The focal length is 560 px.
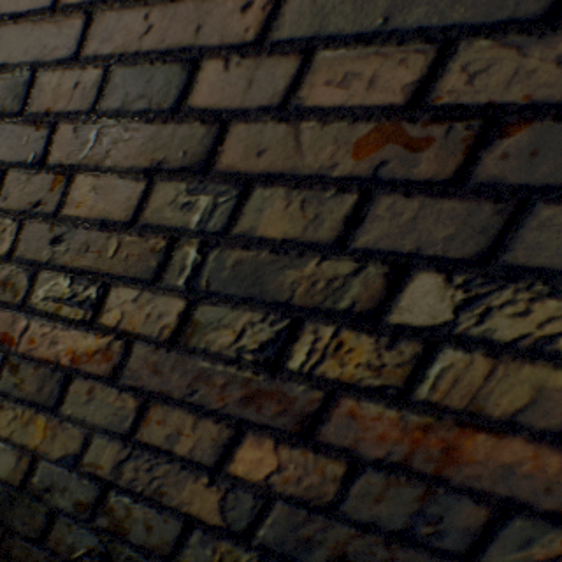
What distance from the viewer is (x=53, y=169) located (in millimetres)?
950

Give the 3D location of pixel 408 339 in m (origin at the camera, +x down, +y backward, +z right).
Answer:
(0.07, -0.64, 0.15)

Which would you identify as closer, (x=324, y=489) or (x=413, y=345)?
(x=413, y=345)

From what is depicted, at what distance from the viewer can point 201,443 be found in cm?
83

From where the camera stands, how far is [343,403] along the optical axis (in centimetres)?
69

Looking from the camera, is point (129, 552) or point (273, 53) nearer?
point (273, 53)

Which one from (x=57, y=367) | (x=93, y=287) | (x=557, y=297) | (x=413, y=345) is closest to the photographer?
(x=557, y=297)

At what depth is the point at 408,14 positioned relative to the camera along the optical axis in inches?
23.5

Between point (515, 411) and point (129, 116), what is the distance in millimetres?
662

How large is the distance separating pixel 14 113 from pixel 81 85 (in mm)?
173

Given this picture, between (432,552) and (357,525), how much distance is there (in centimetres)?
10

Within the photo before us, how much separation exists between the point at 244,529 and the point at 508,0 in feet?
2.40

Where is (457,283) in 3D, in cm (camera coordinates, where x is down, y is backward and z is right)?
(0, -60, 20)

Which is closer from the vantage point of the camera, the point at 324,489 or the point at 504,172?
the point at 504,172

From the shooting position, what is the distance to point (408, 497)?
660 mm

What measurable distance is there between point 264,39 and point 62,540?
0.88m

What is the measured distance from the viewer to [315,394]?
716 millimetres

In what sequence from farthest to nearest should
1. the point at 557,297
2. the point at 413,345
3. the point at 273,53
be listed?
the point at 273,53, the point at 413,345, the point at 557,297

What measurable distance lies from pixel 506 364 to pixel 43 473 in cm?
83

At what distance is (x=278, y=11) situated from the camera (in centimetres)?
69

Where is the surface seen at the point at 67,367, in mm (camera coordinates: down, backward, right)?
(141, -974, -349)

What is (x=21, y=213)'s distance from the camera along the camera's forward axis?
3.30 feet

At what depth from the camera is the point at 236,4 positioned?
0.72m
